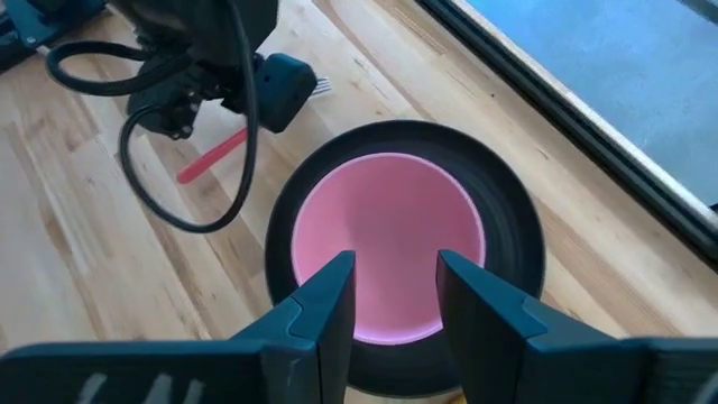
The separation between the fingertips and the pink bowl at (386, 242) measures 24.0 cm.
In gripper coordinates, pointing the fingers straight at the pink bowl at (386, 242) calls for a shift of 1.0 cm to the right and 10.2 cm down.
